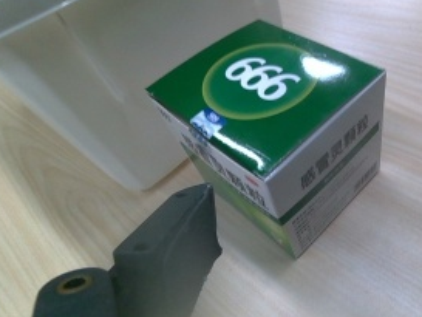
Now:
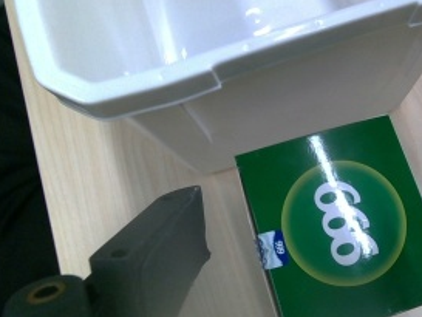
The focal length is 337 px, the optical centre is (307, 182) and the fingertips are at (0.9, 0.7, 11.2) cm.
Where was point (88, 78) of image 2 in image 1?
out of view
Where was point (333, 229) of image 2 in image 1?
[253, 85]
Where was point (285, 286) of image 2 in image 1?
[235, 131]
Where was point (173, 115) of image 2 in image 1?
[60, 44]
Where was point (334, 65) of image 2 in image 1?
out of view
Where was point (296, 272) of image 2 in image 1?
[237, 123]
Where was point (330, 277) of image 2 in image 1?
[267, 111]
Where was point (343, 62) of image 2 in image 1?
out of view
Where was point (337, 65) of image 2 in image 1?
out of view
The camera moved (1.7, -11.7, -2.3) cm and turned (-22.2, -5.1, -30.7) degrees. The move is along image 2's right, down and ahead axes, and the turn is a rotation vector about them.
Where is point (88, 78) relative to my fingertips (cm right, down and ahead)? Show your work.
Match in image 1: out of view, so can't triangulate
Estimated depth ≈ 12.4 cm
Right of the camera = (x - centre x) * depth / focal length = (88 - 307) * 12.4 / 337 = -8.1 cm
Down from the camera = (y - centre y) * depth / focal length = (78 - 182) * 12.4 / 337 = -3.8 cm
Offset = (right, down, depth) - fingertips = (-8.1, -3.8, 12.4) - (0.9, 0.7, 11.2) = (-9.0, -4.5, 1.2) cm
Between the fingers? no
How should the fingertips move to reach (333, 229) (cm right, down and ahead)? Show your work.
Match in image 1: (253, 85)
Lens distortion: small
Corrected for the turn = (253, 85) rotated by (22.2, 5.1, 30.7) degrees = (383, -86)
Parallax in y = -86 - 229 = -315 px
Pixels from centre = -86 - 182 = -268 px
Depth = (focal length * move down - pixels from centre * move ahead) / parallax = (337 * (-11.7) - (-268) * (-2.3)) / (-315) = (-3942.9 - 616.4) / (-315) = -4559.3 / (-315) = 14.5 cm
Right of the camera = (x - centre x) * depth / focal length = (333 - 307) * 14.5 / 337 = 1.1 cm
Down from the camera = (y - centre y) * depth / focal length = (229 - 182) * 14.5 / 337 = 2.0 cm
Offset = (right, down, depth) - fingertips = (1.1, 2.0, 14.5) - (0.9, 0.7, 11.2) = (0.2, 1.3, 3.3) cm
Between the fingers? no
